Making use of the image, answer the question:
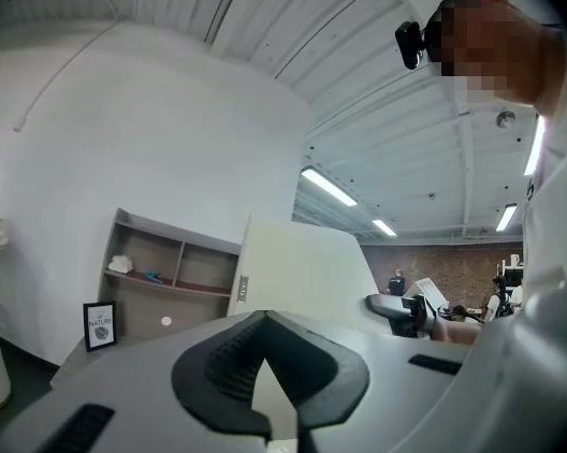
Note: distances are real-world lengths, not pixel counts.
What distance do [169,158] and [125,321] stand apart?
0.888 m

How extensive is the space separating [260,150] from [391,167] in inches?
86.63

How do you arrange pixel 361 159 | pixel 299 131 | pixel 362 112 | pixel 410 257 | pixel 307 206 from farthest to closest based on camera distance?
pixel 410 257 → pixel 307 206 → pixel 361 159 → pixel 362 112 → pixel 299 131

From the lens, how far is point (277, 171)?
1135mm

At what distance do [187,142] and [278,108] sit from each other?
0.858 metres

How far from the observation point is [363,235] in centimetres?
535.8

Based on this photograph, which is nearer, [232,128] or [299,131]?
[232,128]

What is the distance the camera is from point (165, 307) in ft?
2.113

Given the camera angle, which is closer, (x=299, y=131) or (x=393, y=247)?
(x=299, y=131)

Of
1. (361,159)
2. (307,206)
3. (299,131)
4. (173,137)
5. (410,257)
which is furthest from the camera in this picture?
(410,257)

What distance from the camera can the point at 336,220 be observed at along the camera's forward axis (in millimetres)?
4485

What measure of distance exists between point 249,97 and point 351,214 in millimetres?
3788

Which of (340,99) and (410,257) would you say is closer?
(340,99)

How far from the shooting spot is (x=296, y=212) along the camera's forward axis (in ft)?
13.781

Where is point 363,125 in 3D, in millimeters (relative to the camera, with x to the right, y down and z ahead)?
(956, -1172, 1651)

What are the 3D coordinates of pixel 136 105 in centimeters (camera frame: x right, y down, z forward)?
(-81.7, -71.4, 57.8)

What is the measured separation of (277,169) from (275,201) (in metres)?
0.247

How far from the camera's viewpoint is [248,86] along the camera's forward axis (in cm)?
105.2

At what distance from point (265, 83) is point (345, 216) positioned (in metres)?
3.716

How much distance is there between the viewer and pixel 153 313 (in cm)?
59.9

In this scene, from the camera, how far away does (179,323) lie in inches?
26.55

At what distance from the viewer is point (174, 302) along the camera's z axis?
2.211 feet

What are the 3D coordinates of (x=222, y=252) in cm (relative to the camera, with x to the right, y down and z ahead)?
(-34.0, 15.0, 86.4)
